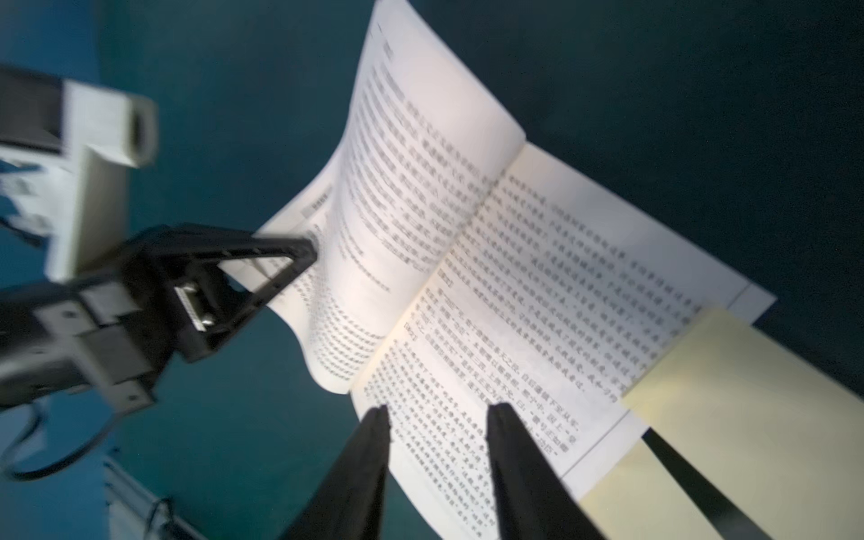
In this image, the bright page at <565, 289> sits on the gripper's right.
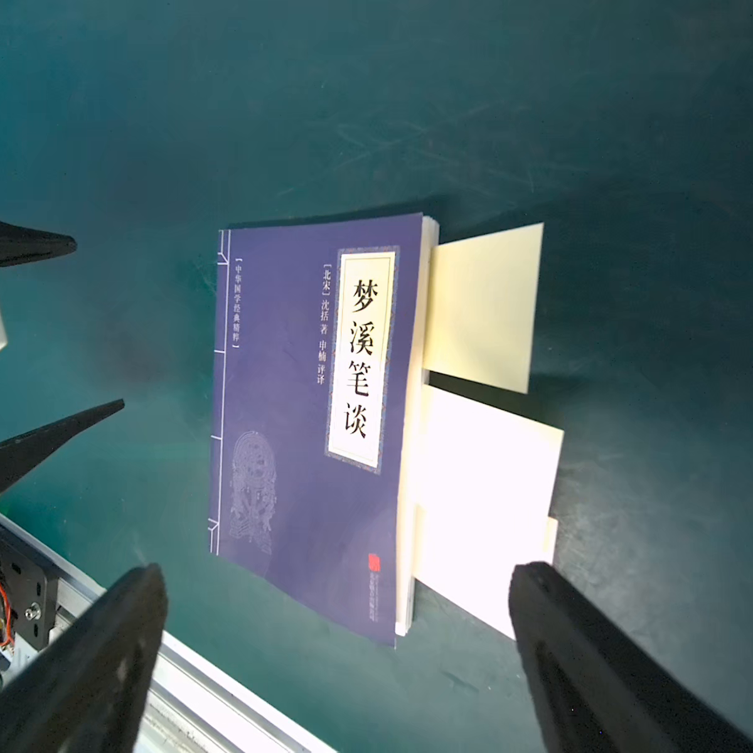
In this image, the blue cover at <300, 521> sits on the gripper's left.
